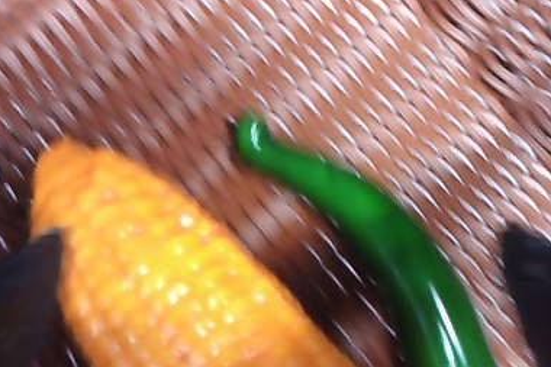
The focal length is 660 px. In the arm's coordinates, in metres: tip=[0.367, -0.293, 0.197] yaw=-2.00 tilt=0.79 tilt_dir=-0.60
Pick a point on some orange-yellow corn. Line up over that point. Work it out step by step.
Orange-yellow corn: at (203, 330)
Spot straight below the gripper: (277, 285)
Gap right in the picture ~ -0.016 m
Gap up in the picture ~ -0.009 m
Picture right, in the arm's axes = (cos(yaw), sin(yaw)) = (cos(-2.00), sin(-2.00)) = (-0.416, -0.909)
Picture up, in the arm's axes = (-sin(yaw), cos(yaw)) = (0.909, -0.416)
Move = gap right * picture right + gap up * picture up = -0.016 * (-0.416, -0.909) + (-0.009) * (0.909, -0.416) = (-0.002, 0.018) m
New position = tip + move = (0.367, -0.293) + (-0.002, 0.018) = (0.365, -0.275) m
Distance to move = sqrt((-0.002)**2 + 0.018**2) = 0.018 m
Lined up to begin with (within 0.02 m)? 0.018 < 0.02, so yes
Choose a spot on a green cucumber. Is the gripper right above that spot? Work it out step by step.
Green cucumber: at (412, 264)
Spot straight below the gripper: (277, 285)
Gap right in the picture ~ 0.043 m
Gap up in the picture ~ 0.013 m
Picture right, in the arm's axes = (cos(yaw), sin(yaw)) = (cos(-2.00), sin(-2.00)) = (-0.416, -0.909)
Picture up, in the arm's axes = (-sin(yaw), cos(yaw)) = (0.909, -0.416)
Move = gap right * picture right + gap up * picture up = 0.043 * (-0.416, -0.909) + 0.013 * (0.909, -0.416) = (-0.006, -0.044) m
New position = tip + move = (0.367, -0.293) + (-0.006, -0.044) = (0.361, -0.337) m
Distance to move = sqrt((-0.006)**2 + (-0.044)**2) = 0.044 m
Lined up (within 0.02 m)? 0.044 >= 0.02, so no
